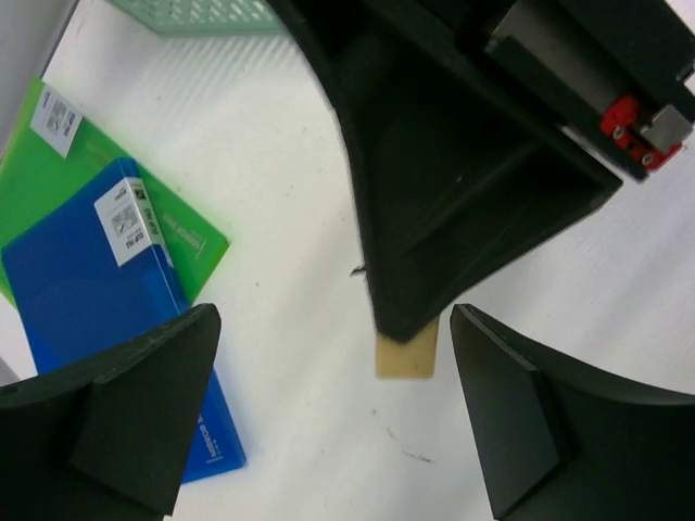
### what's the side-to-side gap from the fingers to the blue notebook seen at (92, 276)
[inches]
left: 10.3 in

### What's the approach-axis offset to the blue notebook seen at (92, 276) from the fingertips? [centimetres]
18.6 cm

